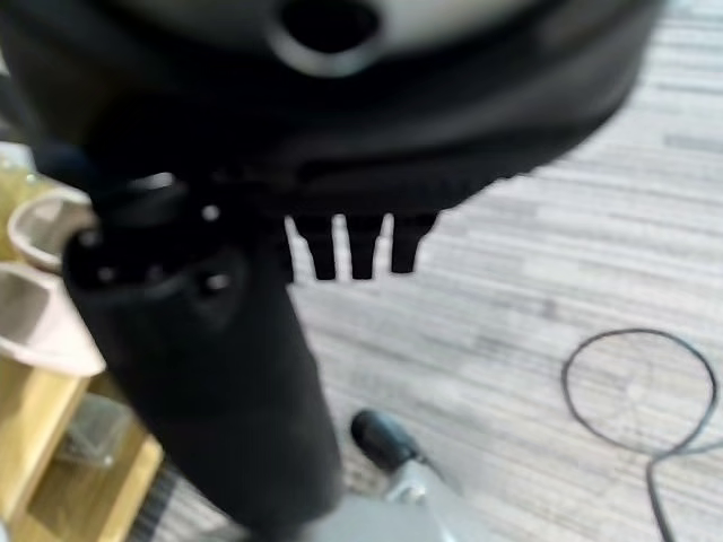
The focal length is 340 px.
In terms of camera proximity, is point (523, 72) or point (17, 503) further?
point (17, 503)

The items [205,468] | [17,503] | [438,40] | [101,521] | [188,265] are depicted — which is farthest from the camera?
[101,521]

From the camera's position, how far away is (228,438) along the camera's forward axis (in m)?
0.082

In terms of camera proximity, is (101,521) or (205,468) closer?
(205,468)

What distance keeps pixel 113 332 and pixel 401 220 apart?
0.069 m

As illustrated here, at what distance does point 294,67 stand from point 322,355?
576 millimetres

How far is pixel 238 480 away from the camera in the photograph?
90mm

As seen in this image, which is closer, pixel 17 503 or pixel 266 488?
pixel 266 488

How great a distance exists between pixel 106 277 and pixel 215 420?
38mm

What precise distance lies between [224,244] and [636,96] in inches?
32.42

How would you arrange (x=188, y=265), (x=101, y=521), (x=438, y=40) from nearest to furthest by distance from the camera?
(x=438, y=40) < (x=188, y=265) < (x=101, y=521)

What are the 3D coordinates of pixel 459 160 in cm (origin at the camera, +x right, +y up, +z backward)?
(1.6, 2.0, -5.6)

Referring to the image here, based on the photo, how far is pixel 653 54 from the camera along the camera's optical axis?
2.042ft

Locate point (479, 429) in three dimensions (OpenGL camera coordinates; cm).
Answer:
(17.5, -21.8, -50.3)

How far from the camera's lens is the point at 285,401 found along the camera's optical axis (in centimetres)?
8.7

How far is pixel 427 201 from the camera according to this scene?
2.59 inches

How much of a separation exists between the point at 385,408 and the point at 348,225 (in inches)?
19.49

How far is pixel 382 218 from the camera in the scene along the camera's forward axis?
0.095 metres

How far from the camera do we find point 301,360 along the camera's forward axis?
0.299 ft

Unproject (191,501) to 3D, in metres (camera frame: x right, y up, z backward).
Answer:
(-0.284, -0.368, -0.569)

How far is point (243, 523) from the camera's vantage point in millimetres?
101

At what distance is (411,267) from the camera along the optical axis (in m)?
0.127

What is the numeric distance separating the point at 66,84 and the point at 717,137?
0.837 m
